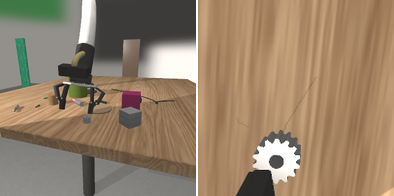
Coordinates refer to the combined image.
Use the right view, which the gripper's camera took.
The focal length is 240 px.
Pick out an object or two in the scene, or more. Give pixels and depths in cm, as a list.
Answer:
- gear (276,160): 12.8 cm

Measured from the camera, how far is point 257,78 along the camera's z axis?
13.1 centimetres

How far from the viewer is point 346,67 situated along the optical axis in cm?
12.8

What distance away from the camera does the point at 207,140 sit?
0.447 feet

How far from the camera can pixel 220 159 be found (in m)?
0.14

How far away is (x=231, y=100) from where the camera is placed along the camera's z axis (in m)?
0.13

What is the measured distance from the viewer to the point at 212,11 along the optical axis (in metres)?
0.13
